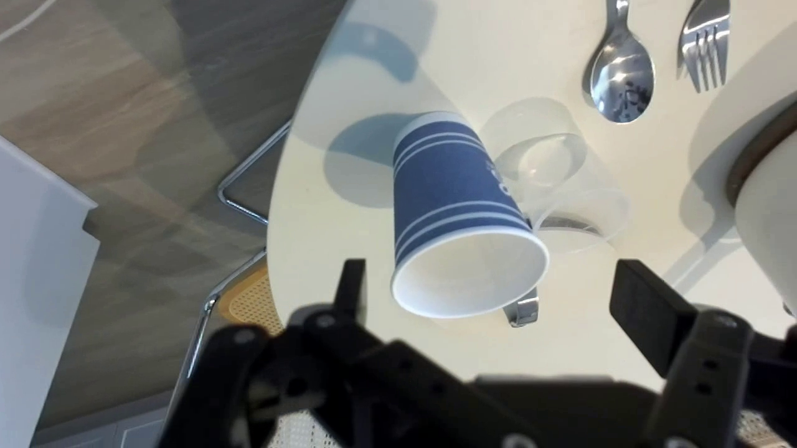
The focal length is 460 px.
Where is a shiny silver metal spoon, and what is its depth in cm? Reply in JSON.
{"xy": [622, 78], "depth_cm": 28.7}
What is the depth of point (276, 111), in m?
1.249
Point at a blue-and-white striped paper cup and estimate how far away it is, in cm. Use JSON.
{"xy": [449, 180], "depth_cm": 26.3}
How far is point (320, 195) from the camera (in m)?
0.357
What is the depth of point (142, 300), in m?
1.914
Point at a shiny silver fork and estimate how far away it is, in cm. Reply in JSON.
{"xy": [707, 50], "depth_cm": 28.8}
